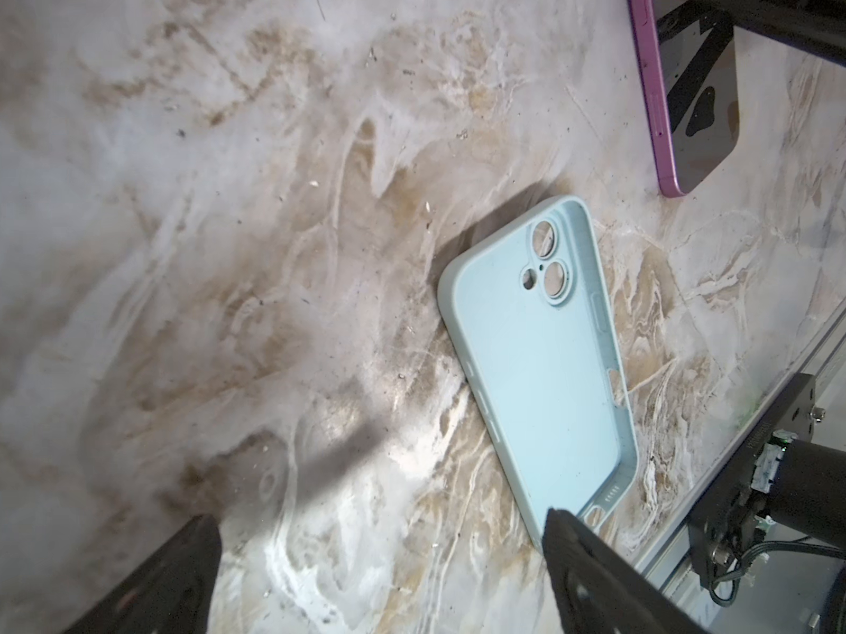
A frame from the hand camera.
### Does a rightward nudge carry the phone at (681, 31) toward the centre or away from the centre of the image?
Away from the centre

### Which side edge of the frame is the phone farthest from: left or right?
Left

